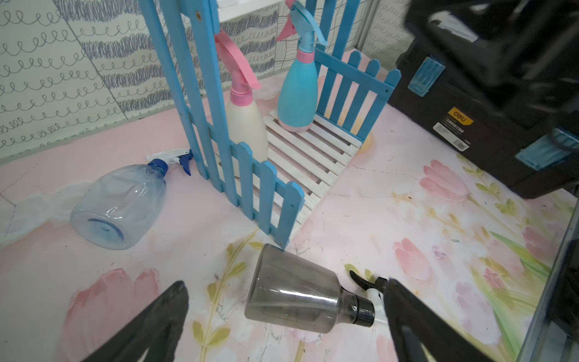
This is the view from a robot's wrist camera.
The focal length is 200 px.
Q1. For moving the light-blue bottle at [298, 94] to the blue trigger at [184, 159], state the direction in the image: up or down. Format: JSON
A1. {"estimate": "down"}

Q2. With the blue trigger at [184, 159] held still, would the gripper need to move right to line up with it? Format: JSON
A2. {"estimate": false}

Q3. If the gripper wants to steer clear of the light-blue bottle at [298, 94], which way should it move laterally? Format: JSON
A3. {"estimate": "left"}

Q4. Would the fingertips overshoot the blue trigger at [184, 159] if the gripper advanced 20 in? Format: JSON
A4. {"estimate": true}

